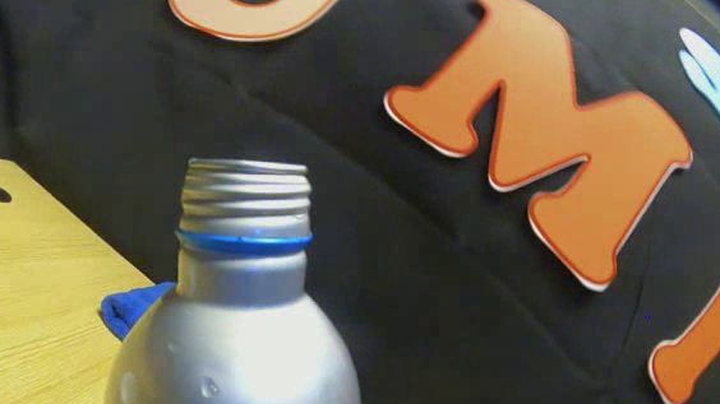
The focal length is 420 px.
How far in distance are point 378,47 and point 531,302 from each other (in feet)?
1.253

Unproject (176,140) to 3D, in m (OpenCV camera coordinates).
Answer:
(-0.226, -0.098, 0.488)

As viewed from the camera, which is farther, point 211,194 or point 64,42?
point 64,42

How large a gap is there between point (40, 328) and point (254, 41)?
456 mm

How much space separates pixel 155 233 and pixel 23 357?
301mm

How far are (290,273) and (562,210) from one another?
17.87 inches

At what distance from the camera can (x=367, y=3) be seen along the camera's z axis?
1.625ft

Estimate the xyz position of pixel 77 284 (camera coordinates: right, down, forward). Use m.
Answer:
(-0.312, 0.095, 0.368)

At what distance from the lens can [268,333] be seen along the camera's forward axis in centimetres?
7.3

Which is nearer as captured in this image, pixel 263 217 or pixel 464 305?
pixel 263 217

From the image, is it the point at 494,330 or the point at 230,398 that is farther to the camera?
the point at 494,330

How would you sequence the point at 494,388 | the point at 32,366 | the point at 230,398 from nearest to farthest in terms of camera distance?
the point at 230,398 < the point at 32,366 < the point at 494,388

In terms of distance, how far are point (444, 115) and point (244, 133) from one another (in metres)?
0.244

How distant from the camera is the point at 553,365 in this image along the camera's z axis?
1.444ft

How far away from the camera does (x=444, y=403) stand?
455 millimetres

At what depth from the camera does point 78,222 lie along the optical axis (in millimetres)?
510

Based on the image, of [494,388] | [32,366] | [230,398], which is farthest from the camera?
[494,388]

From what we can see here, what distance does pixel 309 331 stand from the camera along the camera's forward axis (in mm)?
80

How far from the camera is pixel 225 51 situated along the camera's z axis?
0.482 m

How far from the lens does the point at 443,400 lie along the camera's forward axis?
1.495 feet

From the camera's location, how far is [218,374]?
6.5 cm

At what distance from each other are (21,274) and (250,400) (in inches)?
16.13

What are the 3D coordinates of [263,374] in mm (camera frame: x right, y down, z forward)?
(-17, 36, 68)
